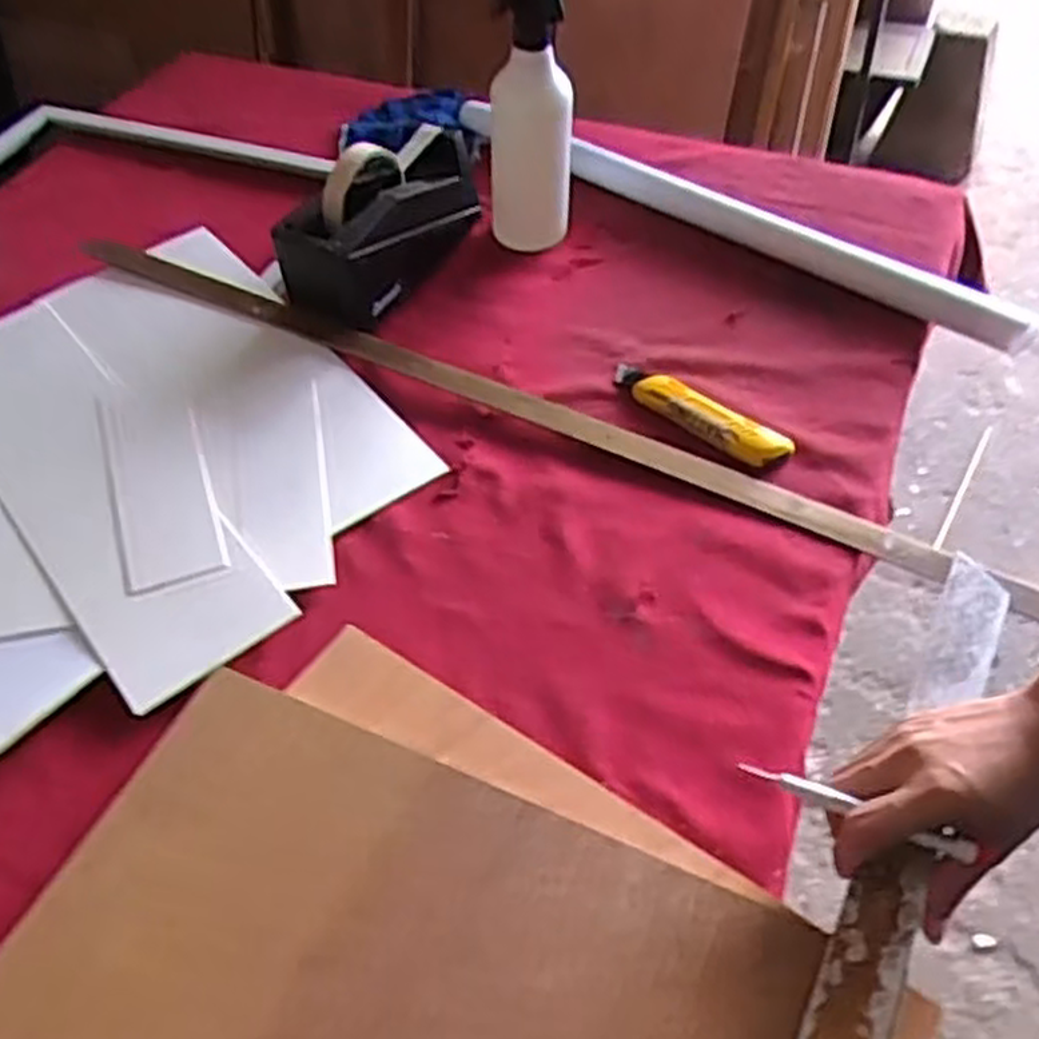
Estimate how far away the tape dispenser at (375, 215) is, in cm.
84.8
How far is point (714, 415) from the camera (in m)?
0.748
